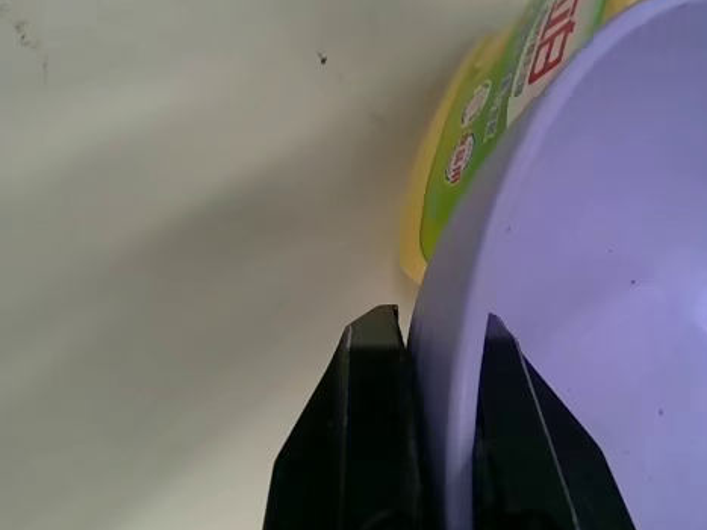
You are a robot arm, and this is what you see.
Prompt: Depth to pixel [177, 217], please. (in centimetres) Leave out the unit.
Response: 26.1

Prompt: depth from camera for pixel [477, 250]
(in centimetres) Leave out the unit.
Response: 6.7

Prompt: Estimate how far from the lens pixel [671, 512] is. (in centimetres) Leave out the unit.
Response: 13.0

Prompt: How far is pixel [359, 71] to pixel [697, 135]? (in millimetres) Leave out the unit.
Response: 213

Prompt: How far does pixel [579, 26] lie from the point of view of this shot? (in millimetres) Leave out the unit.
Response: 176

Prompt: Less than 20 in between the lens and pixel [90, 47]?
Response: Yes.

